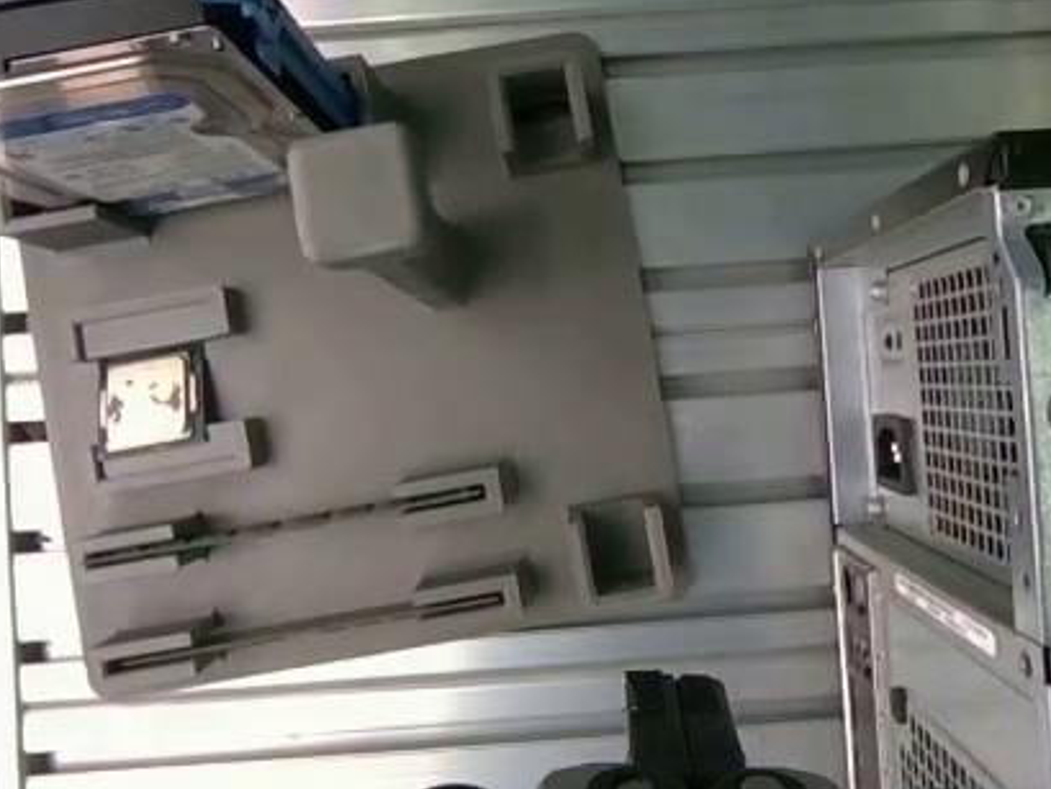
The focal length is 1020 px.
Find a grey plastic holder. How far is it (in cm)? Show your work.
Pixel: (517, 389)
Opposite edges: (47, 416), (646, 317)
Span in the image = √((646 − 47)² + (416 − 317)²) = 607 px
Actual span ≈ 21.7 cm
Depth = focal length × actual span / span in the image = 1020 × 21.7 / 607 = 36.5 cm
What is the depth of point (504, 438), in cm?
36.3
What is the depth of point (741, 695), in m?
0.37
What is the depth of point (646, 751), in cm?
13.1
